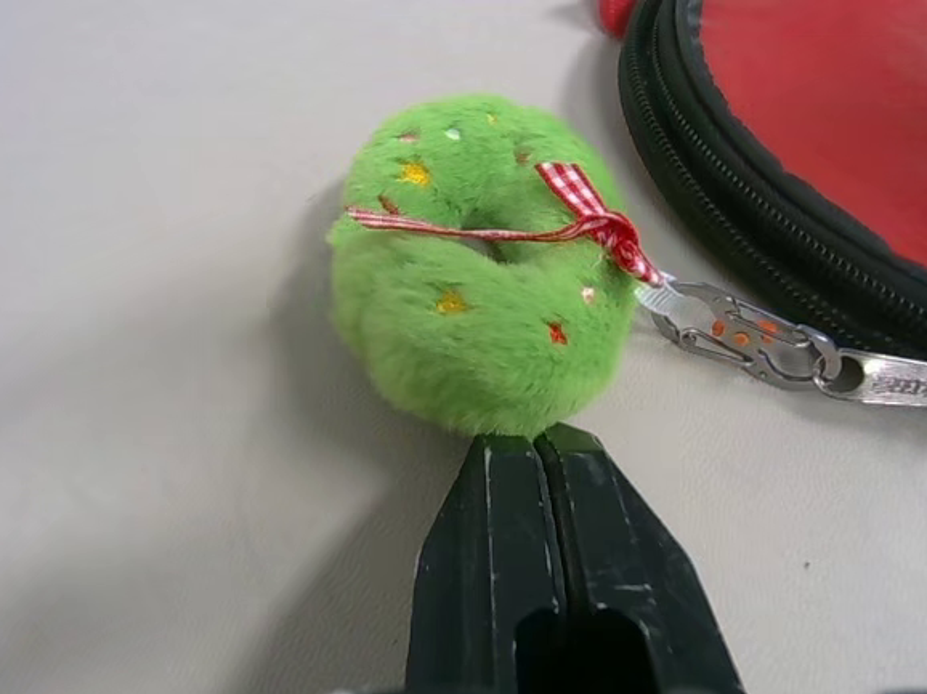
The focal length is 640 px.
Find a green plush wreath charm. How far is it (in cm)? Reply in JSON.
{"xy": [501, 340], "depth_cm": 8.8}
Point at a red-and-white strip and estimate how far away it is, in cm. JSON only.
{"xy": [597, 223], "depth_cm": 9.9}
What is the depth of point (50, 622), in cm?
9.4
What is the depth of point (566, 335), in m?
0.092
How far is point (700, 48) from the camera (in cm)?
14.2
